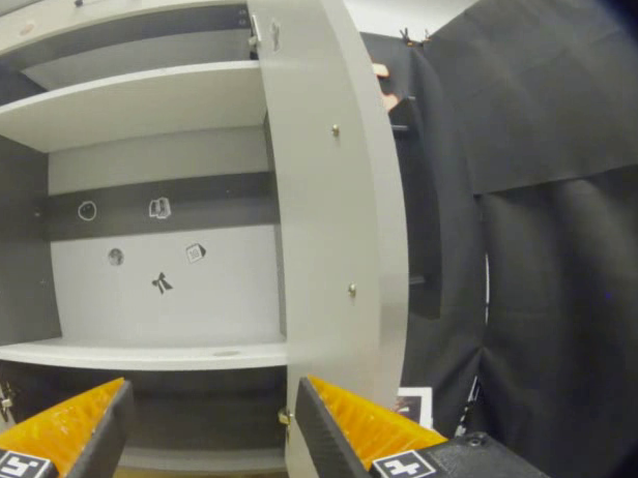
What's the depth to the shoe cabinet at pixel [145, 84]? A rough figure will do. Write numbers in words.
Thirty-seven centimetres
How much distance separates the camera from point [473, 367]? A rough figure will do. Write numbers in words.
One hundred twelve centimetres
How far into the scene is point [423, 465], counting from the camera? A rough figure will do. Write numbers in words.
Seven centimetres
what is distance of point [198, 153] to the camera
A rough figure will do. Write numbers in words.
Sixty-three centimetres
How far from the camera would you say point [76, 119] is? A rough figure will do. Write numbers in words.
Forty-two centimetres
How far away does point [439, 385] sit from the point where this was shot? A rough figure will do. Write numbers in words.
One hundred ten centimetres
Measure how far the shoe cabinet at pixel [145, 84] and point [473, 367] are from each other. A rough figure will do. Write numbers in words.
One hundred thirty-nine centimetres
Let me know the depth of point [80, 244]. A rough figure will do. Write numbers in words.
Fifty-seven centimetres
